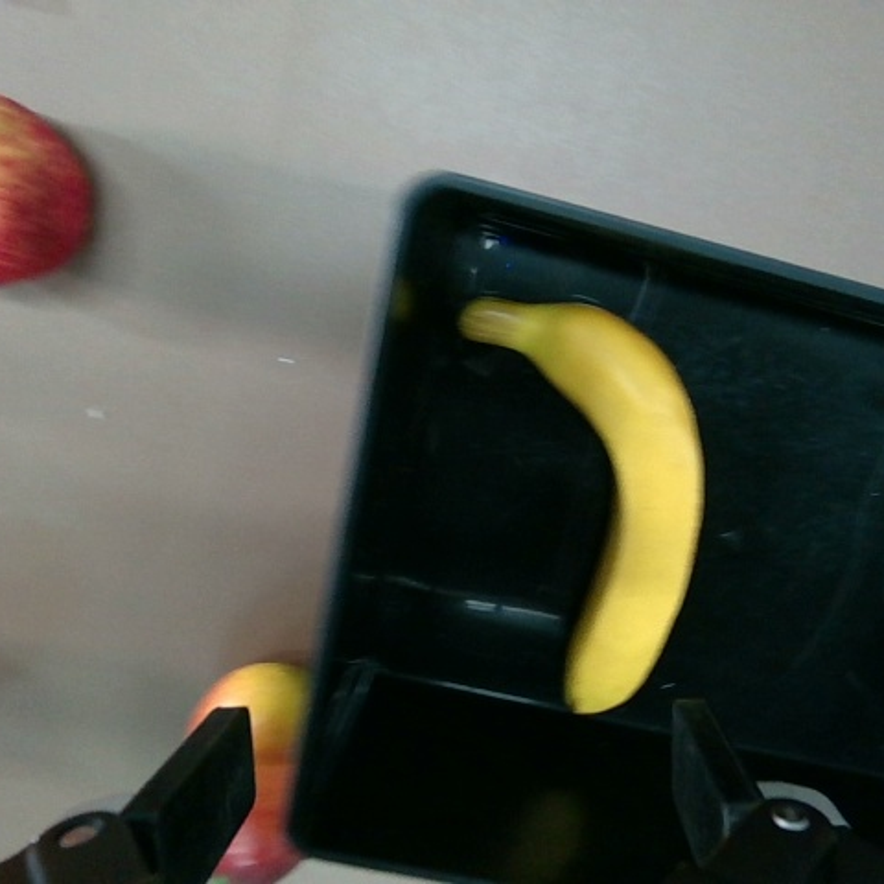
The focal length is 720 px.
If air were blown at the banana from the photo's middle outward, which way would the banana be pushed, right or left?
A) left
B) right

B

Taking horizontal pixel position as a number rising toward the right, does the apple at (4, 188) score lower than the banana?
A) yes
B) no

A

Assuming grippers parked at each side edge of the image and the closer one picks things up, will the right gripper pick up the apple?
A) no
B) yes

A

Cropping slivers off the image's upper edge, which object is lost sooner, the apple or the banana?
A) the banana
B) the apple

B

